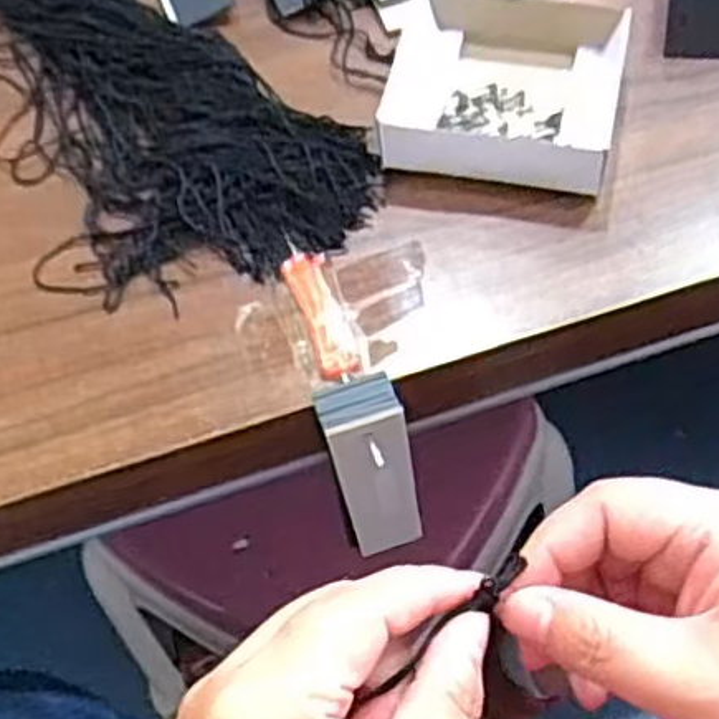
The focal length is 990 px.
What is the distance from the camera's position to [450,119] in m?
0.497

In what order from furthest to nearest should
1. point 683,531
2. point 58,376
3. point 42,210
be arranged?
point 42,210 > point 58,376 > point 683,531

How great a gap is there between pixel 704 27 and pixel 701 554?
338 millimetres

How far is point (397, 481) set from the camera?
44.5cm

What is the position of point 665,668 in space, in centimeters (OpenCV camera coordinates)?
(7.9, 8.0, 24.2)

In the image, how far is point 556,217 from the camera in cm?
45.9

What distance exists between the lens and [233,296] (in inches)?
17.71

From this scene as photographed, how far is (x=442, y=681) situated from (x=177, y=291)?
0.836 feet

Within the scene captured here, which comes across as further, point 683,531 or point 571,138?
point 571,138

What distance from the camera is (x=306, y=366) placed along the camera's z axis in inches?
16.75

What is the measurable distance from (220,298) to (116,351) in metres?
0.049

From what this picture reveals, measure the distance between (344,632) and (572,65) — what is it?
1.161 ft

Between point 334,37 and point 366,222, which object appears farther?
point 334,37

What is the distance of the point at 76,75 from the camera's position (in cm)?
52.5

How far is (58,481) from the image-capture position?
41.2 cm

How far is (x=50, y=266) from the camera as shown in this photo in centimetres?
46.9

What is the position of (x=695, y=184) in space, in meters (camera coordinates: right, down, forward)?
(0.157, -0.082, 0.459)

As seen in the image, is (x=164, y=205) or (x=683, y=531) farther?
(x=164, y=205)

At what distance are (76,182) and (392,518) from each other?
213mm

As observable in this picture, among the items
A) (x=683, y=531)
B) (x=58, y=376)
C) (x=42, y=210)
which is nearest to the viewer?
(x=683, y=531)

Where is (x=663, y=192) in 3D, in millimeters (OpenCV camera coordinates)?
(143, -78, 461)

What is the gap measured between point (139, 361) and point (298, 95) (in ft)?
0.519

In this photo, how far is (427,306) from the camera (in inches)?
17.27
